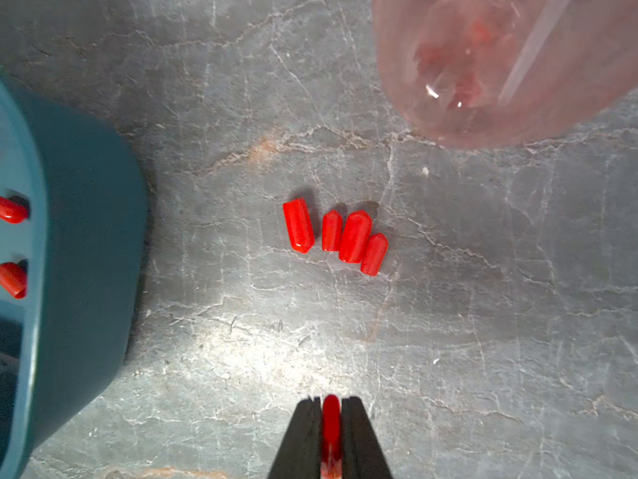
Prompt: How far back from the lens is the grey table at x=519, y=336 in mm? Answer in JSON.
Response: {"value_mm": 143}

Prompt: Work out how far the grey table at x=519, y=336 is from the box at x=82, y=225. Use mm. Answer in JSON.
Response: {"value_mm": 188}

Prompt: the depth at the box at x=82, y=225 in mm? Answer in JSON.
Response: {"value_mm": 117}

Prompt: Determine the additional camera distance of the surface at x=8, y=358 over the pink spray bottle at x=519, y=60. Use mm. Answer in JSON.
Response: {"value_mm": 55}

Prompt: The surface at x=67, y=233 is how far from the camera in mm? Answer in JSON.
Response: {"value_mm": 110}

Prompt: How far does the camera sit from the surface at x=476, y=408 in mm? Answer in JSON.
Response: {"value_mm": 150}

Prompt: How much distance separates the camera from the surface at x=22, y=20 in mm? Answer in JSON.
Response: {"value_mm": 169}

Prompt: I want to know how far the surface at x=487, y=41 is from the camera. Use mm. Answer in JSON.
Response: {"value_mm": 131}

